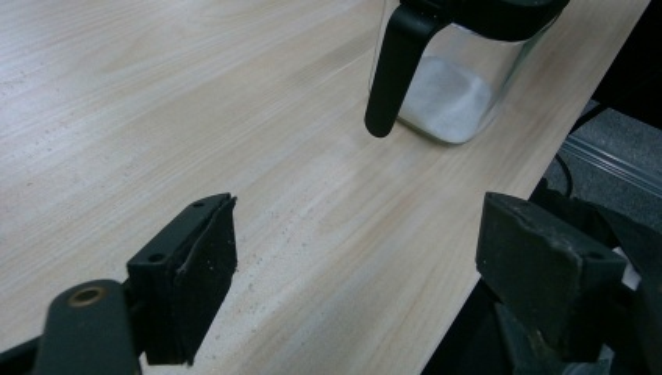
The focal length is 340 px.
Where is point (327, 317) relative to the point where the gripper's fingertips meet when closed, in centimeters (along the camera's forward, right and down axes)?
(2.0, -1.1, 4.4)

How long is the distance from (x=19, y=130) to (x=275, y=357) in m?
0.177

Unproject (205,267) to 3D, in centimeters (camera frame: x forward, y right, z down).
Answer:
(7.6, -2.8, 1.8)

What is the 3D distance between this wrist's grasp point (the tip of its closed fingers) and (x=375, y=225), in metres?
0.049

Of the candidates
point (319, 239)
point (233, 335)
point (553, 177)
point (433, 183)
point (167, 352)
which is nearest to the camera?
point (167, 352)

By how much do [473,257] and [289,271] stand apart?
0.083 meters

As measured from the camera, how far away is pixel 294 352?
0.410 ft

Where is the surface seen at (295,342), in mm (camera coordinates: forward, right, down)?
(127, -13, 58)

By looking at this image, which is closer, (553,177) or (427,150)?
(427,150)

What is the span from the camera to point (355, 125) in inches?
7.82

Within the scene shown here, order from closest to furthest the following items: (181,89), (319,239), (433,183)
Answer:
(319,239) → (433,183) → (181,89)

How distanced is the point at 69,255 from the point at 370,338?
0.127 meters

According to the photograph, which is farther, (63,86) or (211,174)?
(63,86)

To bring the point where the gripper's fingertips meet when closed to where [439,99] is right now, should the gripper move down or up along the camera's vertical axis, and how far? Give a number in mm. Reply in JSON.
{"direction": "up", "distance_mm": 53}

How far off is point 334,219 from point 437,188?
58 mm

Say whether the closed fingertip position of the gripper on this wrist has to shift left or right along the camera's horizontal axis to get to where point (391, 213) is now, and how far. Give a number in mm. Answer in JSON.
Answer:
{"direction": "right", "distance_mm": 20}

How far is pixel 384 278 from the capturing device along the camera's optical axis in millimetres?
145

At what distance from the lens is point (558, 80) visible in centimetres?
24.4

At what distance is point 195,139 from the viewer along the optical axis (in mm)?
182

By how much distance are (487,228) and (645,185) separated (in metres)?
1.403

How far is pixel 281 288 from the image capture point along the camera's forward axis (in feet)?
0.455

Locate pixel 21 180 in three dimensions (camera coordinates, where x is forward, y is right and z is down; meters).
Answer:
(0.158, -0.146, -0.003)

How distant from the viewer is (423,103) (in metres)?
0.179

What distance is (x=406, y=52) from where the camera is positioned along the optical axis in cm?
13.6

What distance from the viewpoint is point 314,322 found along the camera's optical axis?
0.433 feet

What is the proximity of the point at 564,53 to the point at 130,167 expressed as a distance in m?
0.316

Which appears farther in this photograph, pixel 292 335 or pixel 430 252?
pixel 430 252
